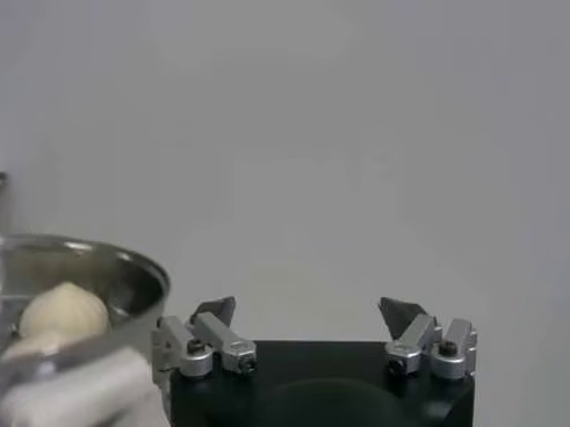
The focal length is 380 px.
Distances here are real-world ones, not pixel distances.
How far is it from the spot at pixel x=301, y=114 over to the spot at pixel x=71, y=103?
537 mm
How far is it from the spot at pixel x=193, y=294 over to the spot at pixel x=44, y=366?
416 mm
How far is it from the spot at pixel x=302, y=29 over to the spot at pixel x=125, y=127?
378 mm
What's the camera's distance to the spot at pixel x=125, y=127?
711 mm
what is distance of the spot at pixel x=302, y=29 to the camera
537 mm
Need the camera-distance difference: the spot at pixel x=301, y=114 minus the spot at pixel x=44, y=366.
317 mm
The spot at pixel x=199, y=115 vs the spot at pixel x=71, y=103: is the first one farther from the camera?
No
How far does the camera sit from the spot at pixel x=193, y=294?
634 mm
